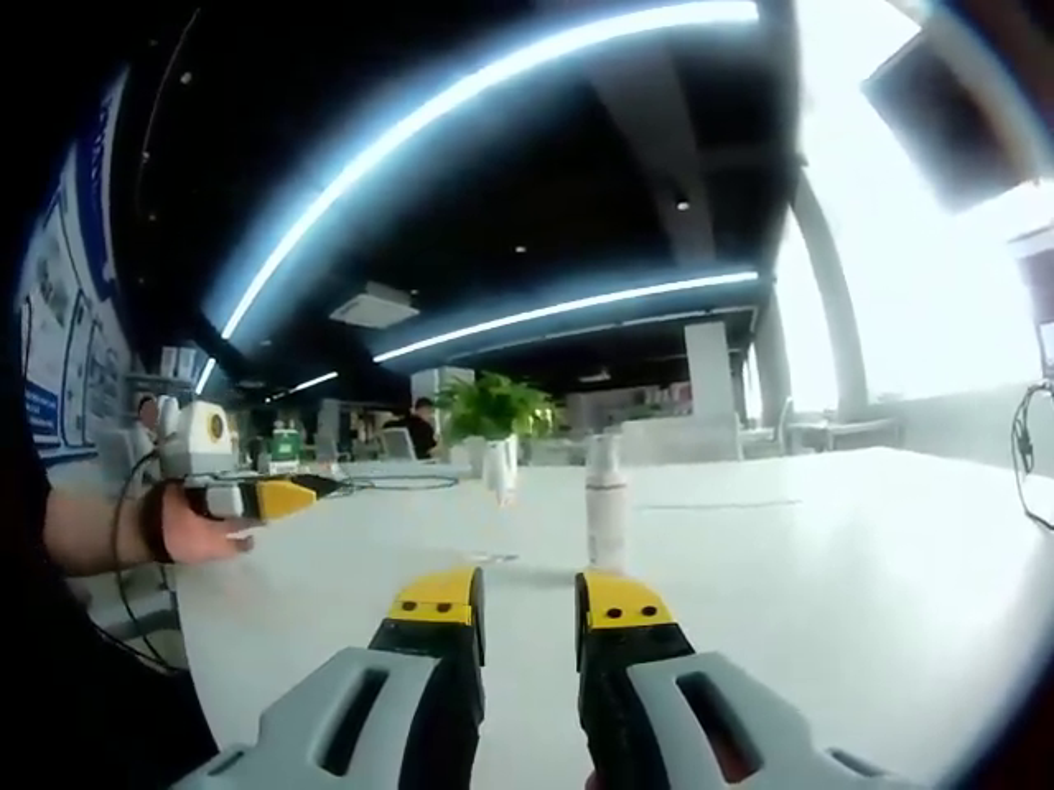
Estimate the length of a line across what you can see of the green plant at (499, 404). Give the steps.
True size ≈ 29.8 cm
Endpoints: (444, 413), (547, 398)
Size in pixels = √((547 − 444)² + (413 − 398)²) = 104 px
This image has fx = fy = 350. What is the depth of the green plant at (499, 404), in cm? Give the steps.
Distance from the camera = focal length × true size ÷ size in pixels = 350 × 29.8 ÷ 104 = 100.3 cm
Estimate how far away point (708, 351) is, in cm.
453.5
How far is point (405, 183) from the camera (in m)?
2.077
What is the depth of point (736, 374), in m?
4.988
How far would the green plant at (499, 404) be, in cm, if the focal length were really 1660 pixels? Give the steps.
Distance from the camera = focal length × true size ÷ size in pixels = 1660 × 29.8 ÷ 104 = 475.7 cm
